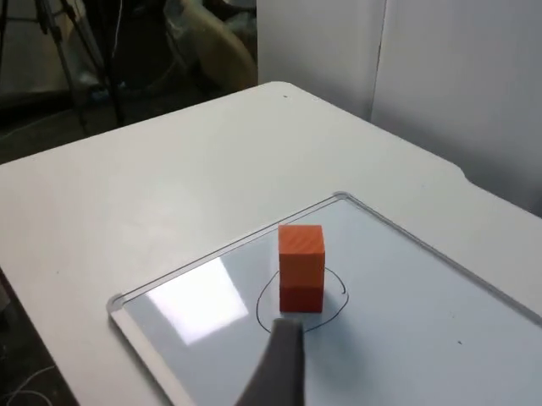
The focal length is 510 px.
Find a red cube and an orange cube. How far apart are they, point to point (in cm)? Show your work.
Red cube: at (301, 298), depth ≈ 58.3 cm
Orange cube: at (301, 252), depth ≈ 53.5 cm
Gap in the image plane ≈ 5.5 cm
Depth gap = 58.3 − 53.5 = 4.8 cm
Distance = √(gap in the image plane² + depth gap²) = √(5.5² + 4.8²) = 7.3 cm
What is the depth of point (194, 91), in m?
2.99
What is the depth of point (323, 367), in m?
0.54
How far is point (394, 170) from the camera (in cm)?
87.9
